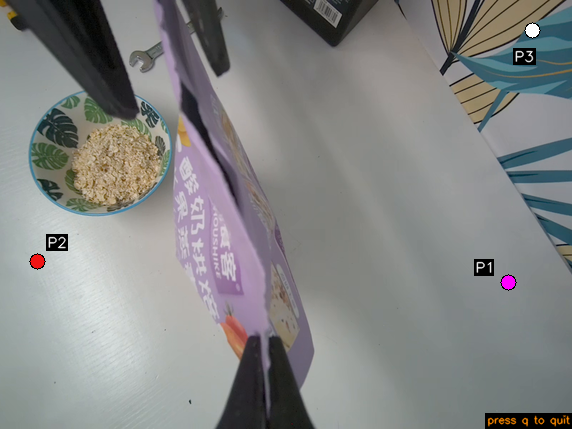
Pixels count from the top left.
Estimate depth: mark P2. 22.4cm
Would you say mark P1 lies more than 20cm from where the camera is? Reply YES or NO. YES
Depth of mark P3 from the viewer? 34.6cm
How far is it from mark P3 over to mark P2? 65.0cm
